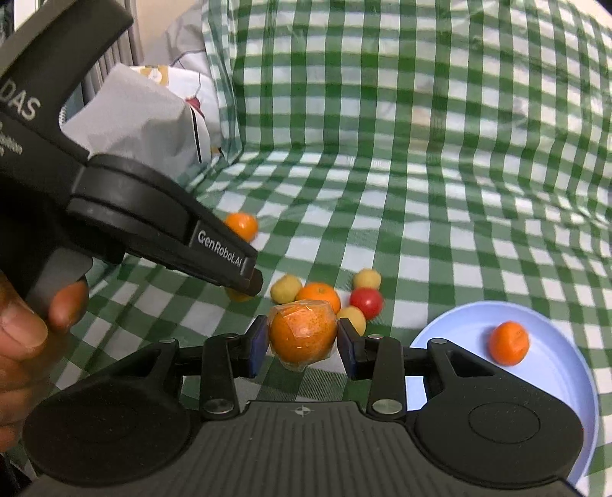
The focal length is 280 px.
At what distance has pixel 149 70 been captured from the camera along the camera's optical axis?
0.411 meters

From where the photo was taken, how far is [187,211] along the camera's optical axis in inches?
3.15

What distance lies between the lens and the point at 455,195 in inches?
14.57

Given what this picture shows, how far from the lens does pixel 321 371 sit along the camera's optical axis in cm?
20.7

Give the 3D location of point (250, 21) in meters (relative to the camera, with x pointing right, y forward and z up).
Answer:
(-0.097, 0.388, 0.432)

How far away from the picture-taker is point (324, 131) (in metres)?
0.465

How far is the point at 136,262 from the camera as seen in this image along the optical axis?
0.976 feet

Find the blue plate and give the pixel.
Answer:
(555, 386)

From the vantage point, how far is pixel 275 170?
1.474ft

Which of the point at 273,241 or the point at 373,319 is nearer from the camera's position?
the point at 373,319

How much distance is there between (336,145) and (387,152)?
0.091 m

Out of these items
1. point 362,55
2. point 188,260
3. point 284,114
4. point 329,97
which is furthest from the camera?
point 284,114

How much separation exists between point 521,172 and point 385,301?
39.2cm

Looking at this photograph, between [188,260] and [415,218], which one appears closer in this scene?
[188,260]

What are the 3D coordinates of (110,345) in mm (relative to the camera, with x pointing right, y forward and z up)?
(-179, 212, -83)

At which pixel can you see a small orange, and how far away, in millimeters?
[510, 342], 176 millimeters

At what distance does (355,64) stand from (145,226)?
0.458 meters

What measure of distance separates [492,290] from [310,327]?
227 millimetres

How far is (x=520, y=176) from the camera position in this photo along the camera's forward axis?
1.283 ft
